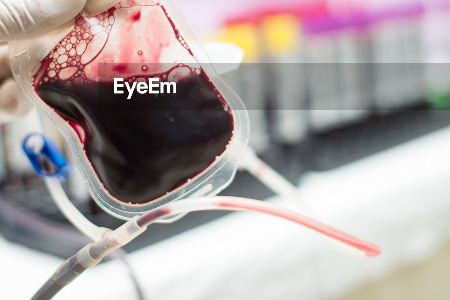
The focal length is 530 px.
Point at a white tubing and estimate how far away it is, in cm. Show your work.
Pixel: (256, 208)
Edges: (138, 217), (381, 250)
Size in pixels = √((381 − 138)² + (250 − 217)²) = 245 px
True size ≈ 9.9 cm
Distance from the camera = focal length × true size ÷ size in pixels = 530 × 9.9 ÷ 245 = 21.4 cm
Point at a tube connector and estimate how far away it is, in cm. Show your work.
Pixel: (109, 243)
Edges: (78, 261), (138, 225)
Size in pixels = √((138 − 78)² + (261 − 225)²) = 70 px
True size ≈ 3.0 cm
Distance from the camera = focal length × true size ÷ size in pixels = 530 × 3.0 ÷ 70 = 22.7 cm
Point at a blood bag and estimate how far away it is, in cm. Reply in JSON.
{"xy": [134, 96], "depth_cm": 22.4}
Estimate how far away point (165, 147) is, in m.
0.225
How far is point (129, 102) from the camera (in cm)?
22.4
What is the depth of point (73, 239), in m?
0.356
